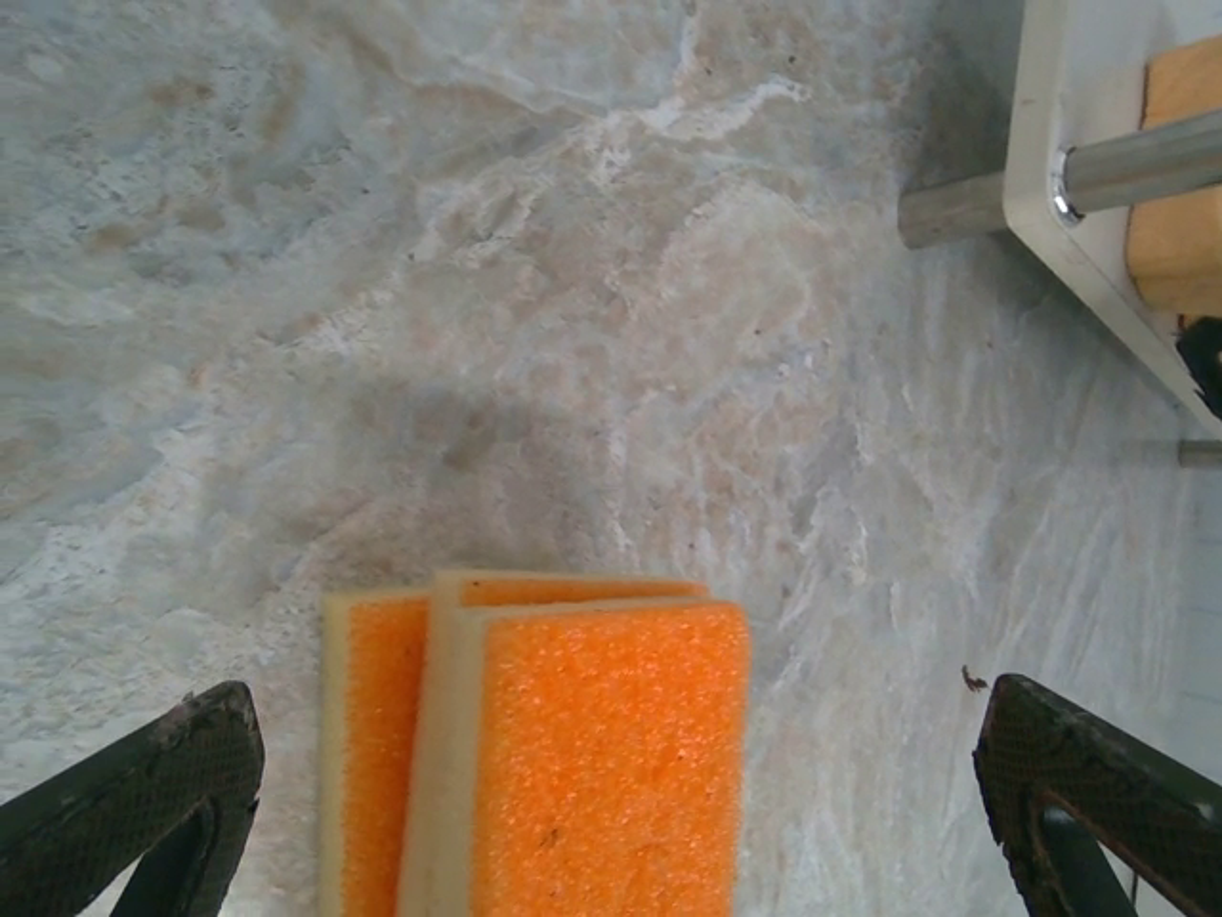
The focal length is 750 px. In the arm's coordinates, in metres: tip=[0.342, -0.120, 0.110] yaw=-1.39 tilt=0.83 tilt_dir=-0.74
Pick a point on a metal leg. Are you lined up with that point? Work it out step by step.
Metal leg: pixel (1169, 161)
Going straight down, the gripper lands at: (346, 608)
Error right in the image: about 0.251 m
Error up in the image: about 0.132 m
Image right, in the arm's axes = (cos(yaw), sin(yaw)) = (cos(-1.39), sin(-1.39)) = (0.180, -0.984)
Image up, in the arm's axes = (-sin(yaw), cos(yaw)) = (0.984, 0.180)
Move = error right * image right + error up * image up = 0.251 * (0.180, -0.984) + 0.132 * (0.984, 0.180) = (0.175, -0.223) m
New position = tip + move = (0.342, -0.120) + (0.175, -0.223) = (0.517, -0.343) m
Distance to move = sqrt(0.175^2 + (-0.223)^2) = 0.283 m
Lined up (within 0.02 m)? 0.283 >= 0.02, so no
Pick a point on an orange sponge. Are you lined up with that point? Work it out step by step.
Orange sponge: pixel (579, 753)
Going straight down, the gripper lands at: (346, 608)
Error right in the image: about 0.026 m
Error up in the image: about -0.024 m
Image right, in the arm's axes = (cos(yaw), sin(yaw)) = (cos(-1.39), sin(-1.39)) = (0.180, -0.984)
Image up, in the arm's axes = (-sin(yaw), cos(yaw)) = (0.984, 0.180)
Move = error right * image right + error up * image up = 0.026 * (0.180, -0.984) + (-0.024) * (0.984, 0.180) = (-0.019, -0.030) m
New position = tip + move = (0.342, -0.120) + (-0.019, -0.030) = (0.323, -0.150) m
Distance to move = sqrt((-0.019)^2 + (-0.030)^2) = 0.036 m
Lined up (within 0.02 m)? 0.036 >= 0.02, so no
